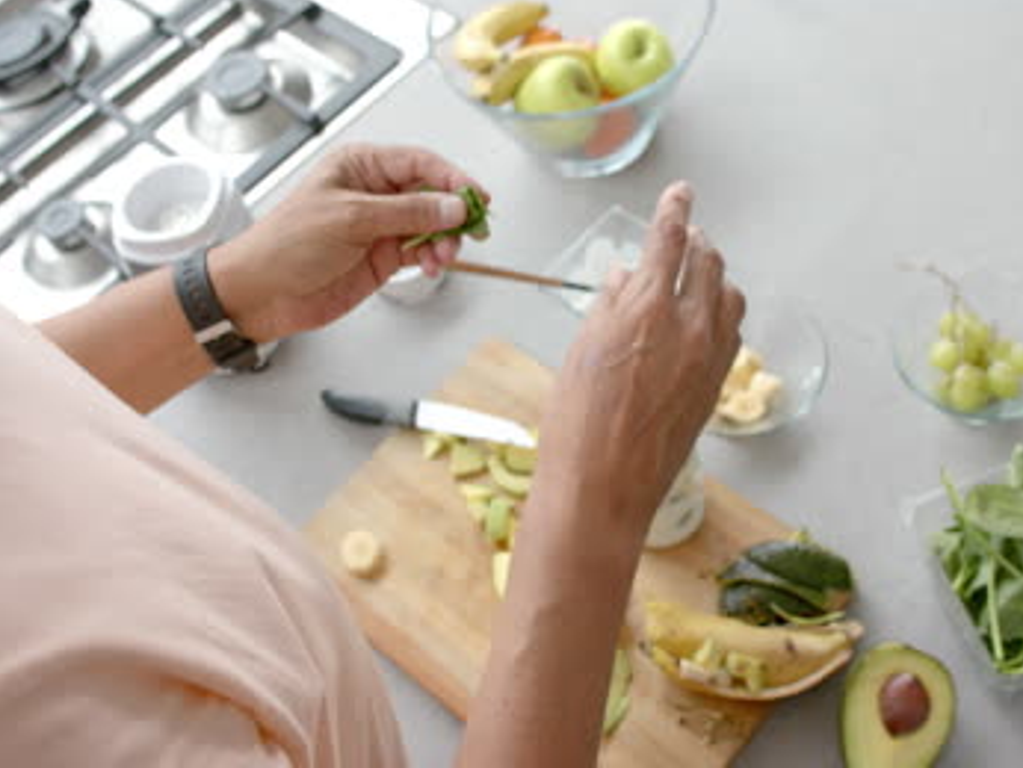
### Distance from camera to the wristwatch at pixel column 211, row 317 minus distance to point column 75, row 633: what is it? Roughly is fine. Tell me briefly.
The wristwatch at pixel column 211, row 317 is 29 cm farther back.

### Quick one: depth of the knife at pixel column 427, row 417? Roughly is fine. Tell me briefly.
98 cm, roughly.

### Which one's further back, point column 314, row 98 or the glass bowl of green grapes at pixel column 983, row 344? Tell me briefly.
It would be point column 314, row 98.

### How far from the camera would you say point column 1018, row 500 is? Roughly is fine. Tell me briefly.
Somewhere near 86 cm.

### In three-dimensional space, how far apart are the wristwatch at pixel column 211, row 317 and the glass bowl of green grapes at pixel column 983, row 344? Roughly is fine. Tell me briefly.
They're about 42 cm apart.

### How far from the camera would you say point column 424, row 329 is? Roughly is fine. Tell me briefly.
Point column 424, row 329 sits about 105 cm away.

